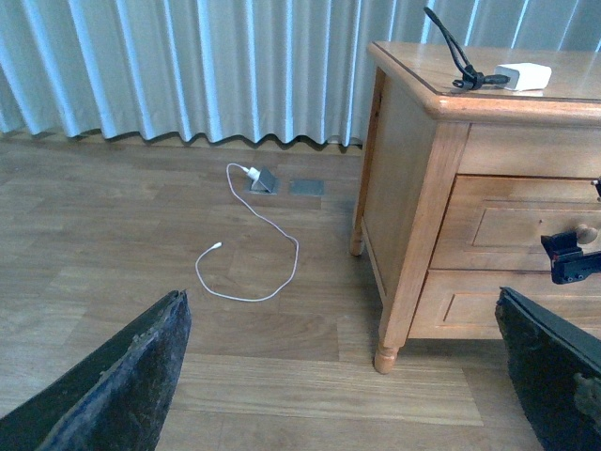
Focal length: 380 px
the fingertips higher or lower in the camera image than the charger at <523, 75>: lower
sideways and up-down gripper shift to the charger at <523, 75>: right: 9.4 inches, then up: 0.5 inches
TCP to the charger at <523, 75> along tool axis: 14.3 inches
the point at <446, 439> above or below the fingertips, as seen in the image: below
